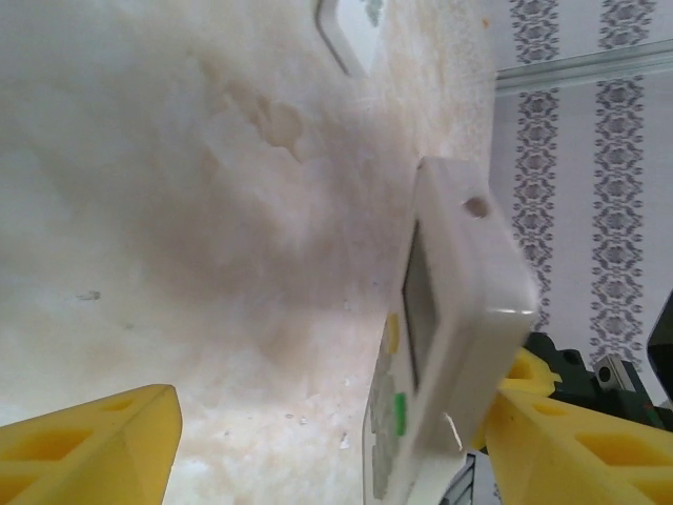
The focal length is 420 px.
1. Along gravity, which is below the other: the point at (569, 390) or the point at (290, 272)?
the point at (290, 272)
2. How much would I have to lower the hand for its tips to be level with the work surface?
about 8.8 centimeters
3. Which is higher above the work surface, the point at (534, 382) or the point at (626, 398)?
the point at (626, 398)
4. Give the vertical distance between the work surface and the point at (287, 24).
about 0.0 centimeters
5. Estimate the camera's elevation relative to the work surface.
about 13.4 centimeters
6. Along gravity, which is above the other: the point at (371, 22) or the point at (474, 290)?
the point at (474, 290)
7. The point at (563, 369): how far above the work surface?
about 13.3 centimeters
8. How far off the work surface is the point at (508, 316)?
about 12.5 centimeters
